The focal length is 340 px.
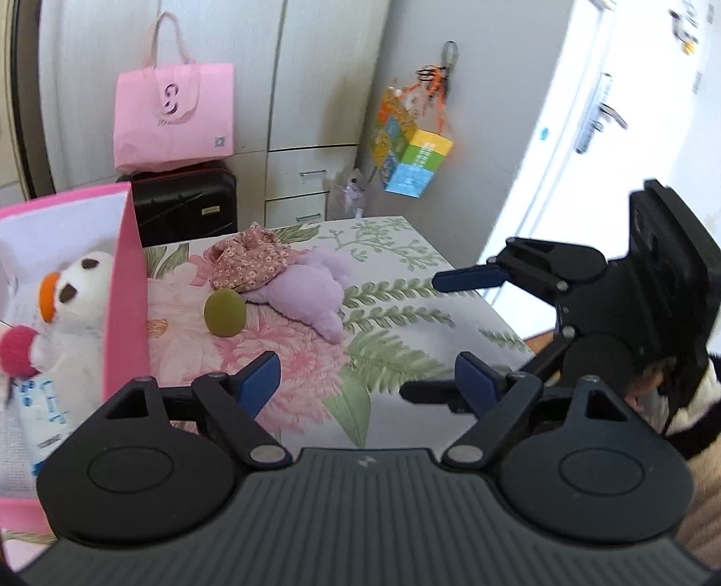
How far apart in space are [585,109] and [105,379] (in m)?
0.88

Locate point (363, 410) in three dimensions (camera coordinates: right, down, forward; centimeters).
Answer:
(0.0, 11.1, 26.7)

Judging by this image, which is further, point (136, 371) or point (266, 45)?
point (266, 45)

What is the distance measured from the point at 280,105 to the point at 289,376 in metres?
0.90

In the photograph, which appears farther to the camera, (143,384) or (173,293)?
(173,293)

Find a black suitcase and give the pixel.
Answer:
[189,203]

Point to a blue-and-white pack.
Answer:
(45, 419)

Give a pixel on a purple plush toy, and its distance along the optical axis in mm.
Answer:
(311, 289), 317 mm

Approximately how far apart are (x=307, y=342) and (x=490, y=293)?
2.350 feet

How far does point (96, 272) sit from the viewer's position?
0.733ft

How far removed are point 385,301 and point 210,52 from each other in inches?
32.59

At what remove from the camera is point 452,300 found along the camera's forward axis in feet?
1.31

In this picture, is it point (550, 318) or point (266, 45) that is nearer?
point (266, 45)

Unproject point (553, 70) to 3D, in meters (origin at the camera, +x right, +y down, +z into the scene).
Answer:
(0.373, -0.410, 0.490)

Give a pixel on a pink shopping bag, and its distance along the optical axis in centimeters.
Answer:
[174,117], 65.7 centimeters

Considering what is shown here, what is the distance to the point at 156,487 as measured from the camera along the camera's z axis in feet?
0.14

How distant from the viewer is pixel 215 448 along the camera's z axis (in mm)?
57

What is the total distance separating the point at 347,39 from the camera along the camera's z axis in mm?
858

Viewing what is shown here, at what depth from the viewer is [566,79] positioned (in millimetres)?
500

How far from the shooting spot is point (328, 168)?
3.855 ft

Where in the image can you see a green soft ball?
(224,312)

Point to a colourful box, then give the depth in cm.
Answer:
(410, 153), 76.6 cm

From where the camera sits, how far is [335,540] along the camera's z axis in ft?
0.12
